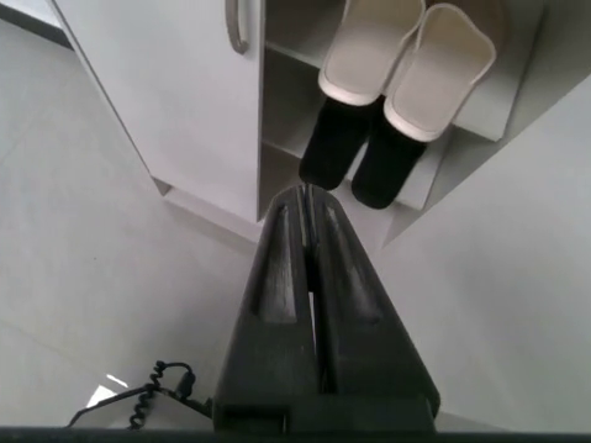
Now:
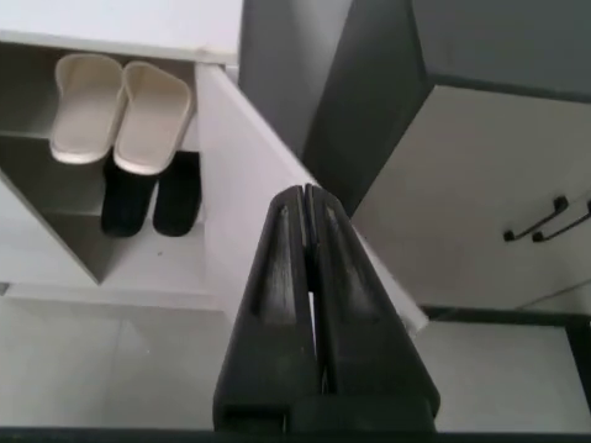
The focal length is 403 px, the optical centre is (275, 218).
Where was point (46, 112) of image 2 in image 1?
[319, 35]
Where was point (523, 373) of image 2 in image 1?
out of view
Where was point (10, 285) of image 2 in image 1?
[172, 189]
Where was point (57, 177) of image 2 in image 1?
[268, 104]
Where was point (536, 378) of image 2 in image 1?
out of view
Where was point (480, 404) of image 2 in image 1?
out of view
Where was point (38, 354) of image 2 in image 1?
[179, 263]
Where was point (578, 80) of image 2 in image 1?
out of view
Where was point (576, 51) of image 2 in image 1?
out of view
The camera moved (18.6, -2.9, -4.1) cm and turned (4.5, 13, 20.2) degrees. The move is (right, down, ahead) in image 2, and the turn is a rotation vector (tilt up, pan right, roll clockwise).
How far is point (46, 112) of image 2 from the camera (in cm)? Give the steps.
Same point in image 1: (319, 35)
Lens distortion: small
With the camera's turn undone = (319, 35) rotated by (-4.5, -13, -20.2) degrees = (169, 81)
Parallax in x = 169 - 46 = 123 px
Pixels from centre = 169 - 275 = -106 px
Depth = (focal length * move right - pixels from centre * move ahead) / parallax = (403 * 18.6 - (-106) * (-4.1)) / 123 = (7495.8 - 434.6) / 123 = 7061.2 / 123 = 57.4 cm
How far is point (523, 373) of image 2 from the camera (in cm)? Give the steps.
Same point in image 1: out of view, so can't triangulate
Depth: about 111.7 cm
